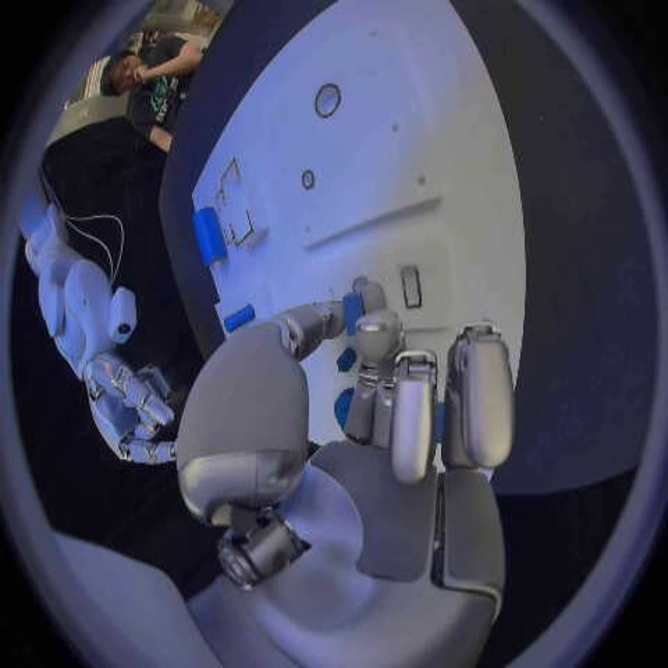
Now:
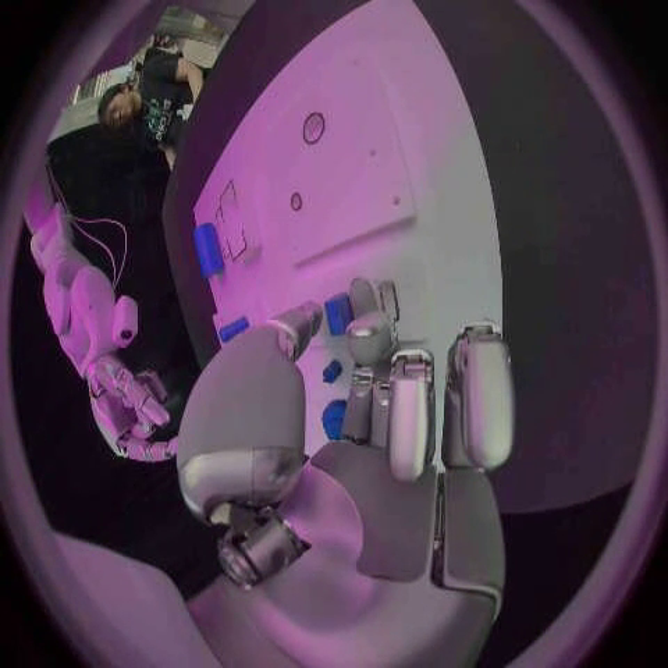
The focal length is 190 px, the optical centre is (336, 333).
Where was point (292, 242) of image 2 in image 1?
[304, 223]
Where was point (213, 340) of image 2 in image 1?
[217, 330]
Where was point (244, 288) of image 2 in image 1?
[249, 274]
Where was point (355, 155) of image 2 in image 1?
[375, 130]
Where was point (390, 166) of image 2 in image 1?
[414, 143]
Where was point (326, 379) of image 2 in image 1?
[340, 367]
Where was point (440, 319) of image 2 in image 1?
[464, 306]
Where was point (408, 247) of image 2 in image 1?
[432, 229]
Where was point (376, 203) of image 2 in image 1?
[399, 182]
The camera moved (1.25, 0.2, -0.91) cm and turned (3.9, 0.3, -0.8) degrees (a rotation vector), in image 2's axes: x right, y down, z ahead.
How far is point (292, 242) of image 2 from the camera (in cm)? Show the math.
Same point in image 1: (304, 223)
Lens distortion: too large to triangulate
Depth ≈ 15.6 cm
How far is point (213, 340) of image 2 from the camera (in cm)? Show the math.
Same point in image 1: (217, 330)
Lens distortion: too large to triangulate
Depth ≈ 34.7 cm
